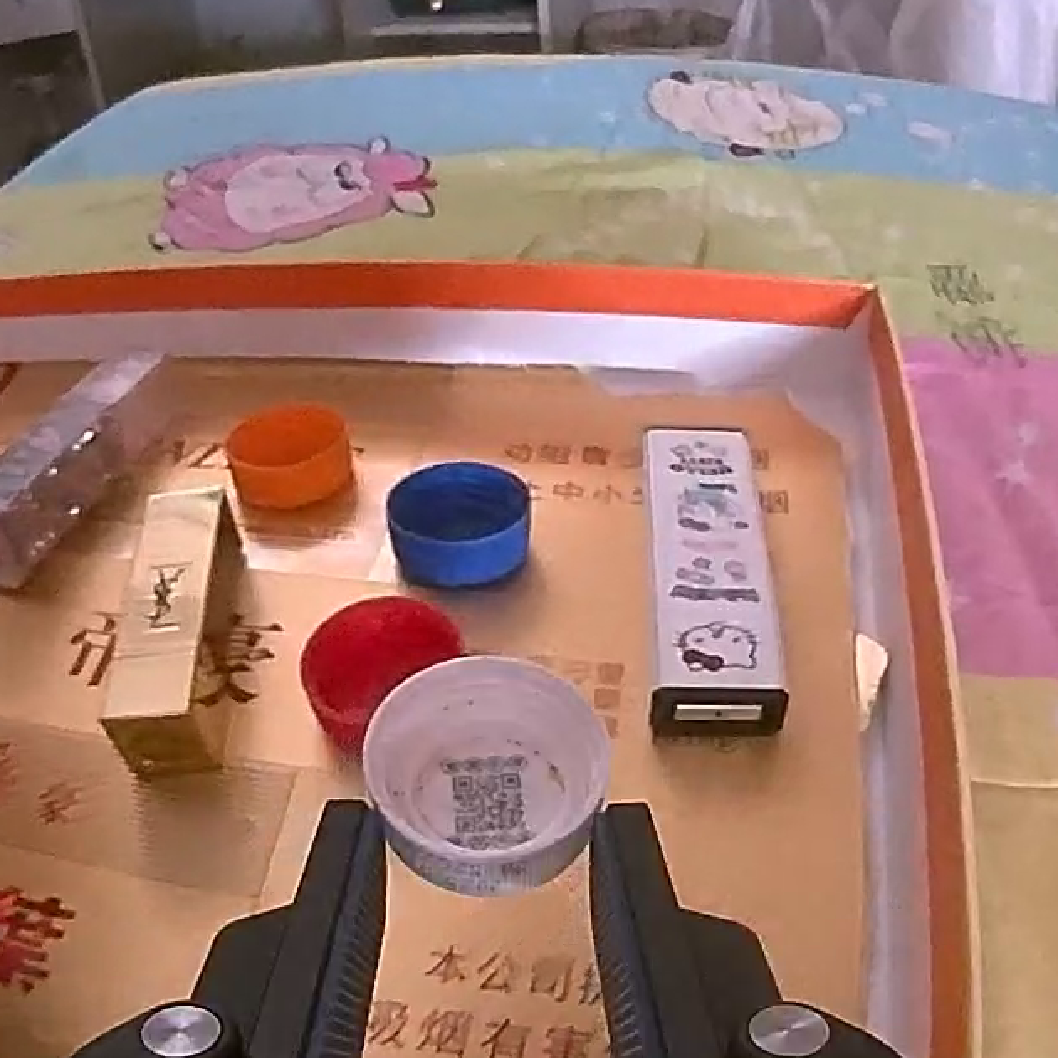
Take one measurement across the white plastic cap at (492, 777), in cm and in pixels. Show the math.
Physical span ≈ 3.1 cm
Edges: (442, 662), (540, 885)
Span in the image = √((540 − 442)² + (885 − 662)²) = 244 px
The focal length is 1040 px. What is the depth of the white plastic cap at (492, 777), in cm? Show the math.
Depth = focal length × physical span / span in the image = 1040 × 3.1 / 244 = 13.2 cm
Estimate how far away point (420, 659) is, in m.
0.194
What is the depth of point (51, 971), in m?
0.162
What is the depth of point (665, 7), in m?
1.752
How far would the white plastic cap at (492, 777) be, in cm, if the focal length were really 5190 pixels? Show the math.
Depth = focal length × physical span / span in the image = 5190 × 3.1 / 244 = 65.9 cm
